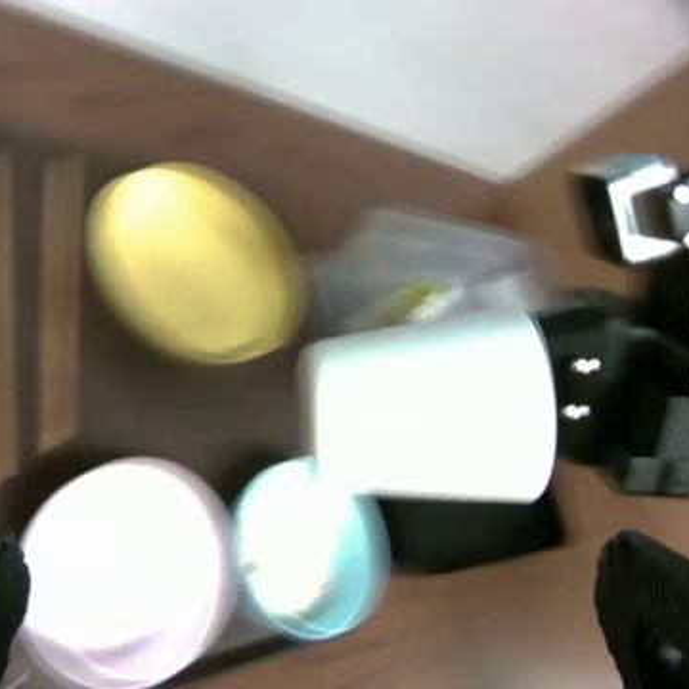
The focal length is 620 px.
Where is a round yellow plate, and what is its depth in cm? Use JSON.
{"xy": [190, 251], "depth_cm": 54.2}
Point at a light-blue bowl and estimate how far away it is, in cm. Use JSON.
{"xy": [339, 613], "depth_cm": 45.1}
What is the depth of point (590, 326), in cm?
25.1
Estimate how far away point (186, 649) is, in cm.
36.7
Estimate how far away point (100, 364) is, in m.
0.44
